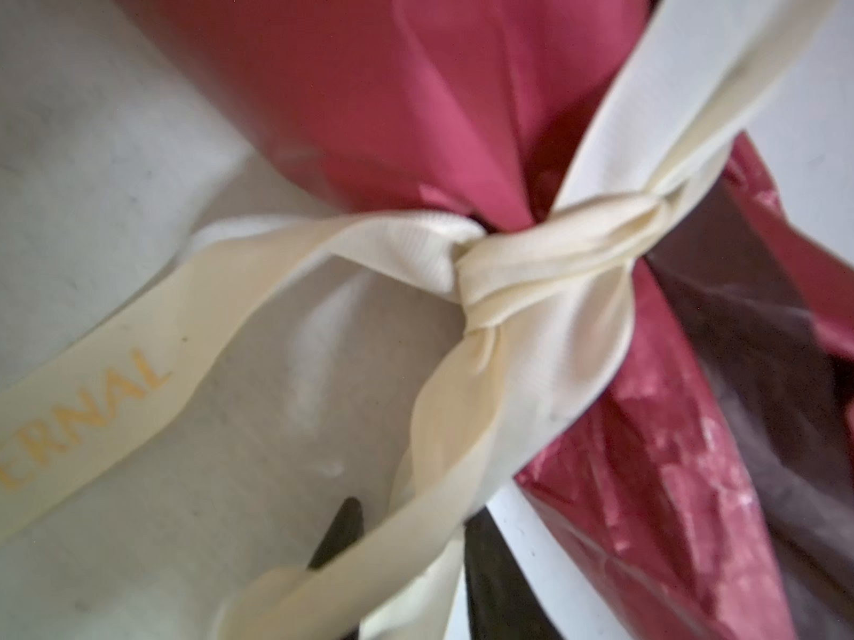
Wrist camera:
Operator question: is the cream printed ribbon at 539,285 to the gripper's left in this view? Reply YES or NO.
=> NO
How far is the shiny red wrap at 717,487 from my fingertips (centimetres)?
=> 6.8 cm from the fingertips.
